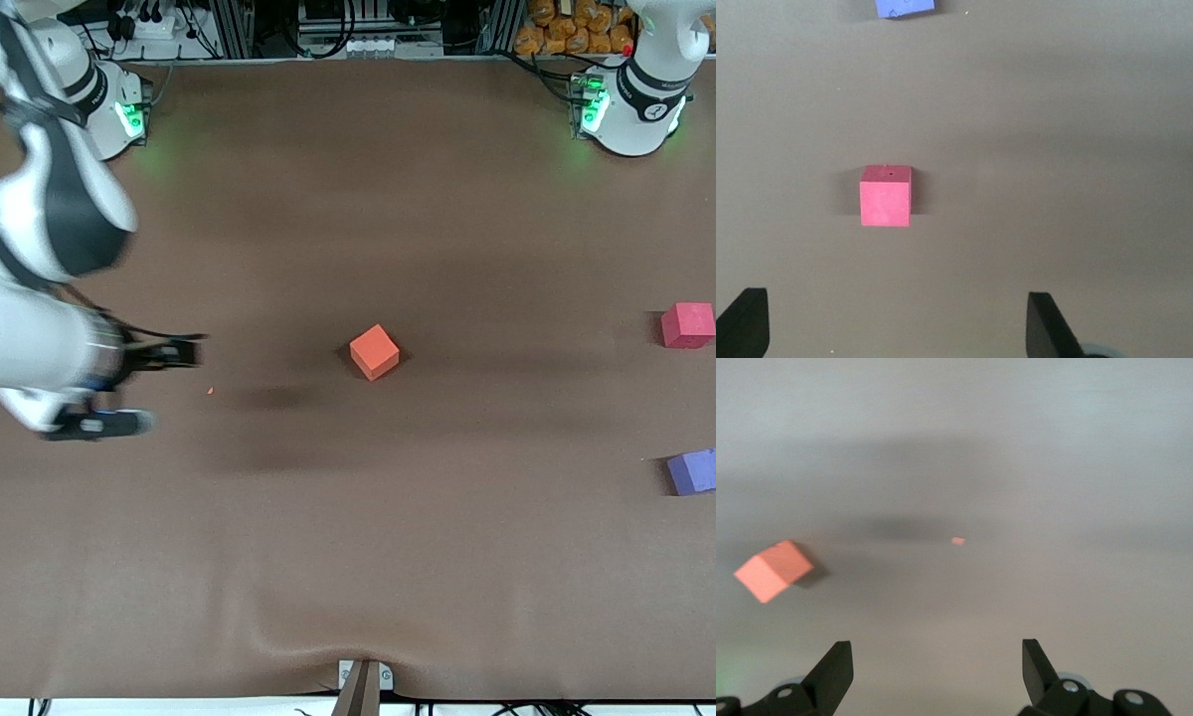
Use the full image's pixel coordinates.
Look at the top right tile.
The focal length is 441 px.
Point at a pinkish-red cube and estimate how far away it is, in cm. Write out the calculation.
Pixel: (886, 196)
Edges: (884, 225), (886, 164)
Size in the image = sqrt((886 - 884)^2 + (225 - 164)^2) = 61 px
True size: about 8.0 cm
Depth = focal length * true size / size in the image = 441 * 8.0 / 61 = 57.8 cm
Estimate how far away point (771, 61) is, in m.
0.545
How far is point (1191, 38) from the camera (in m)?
0.535
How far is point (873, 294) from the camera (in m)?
0.642
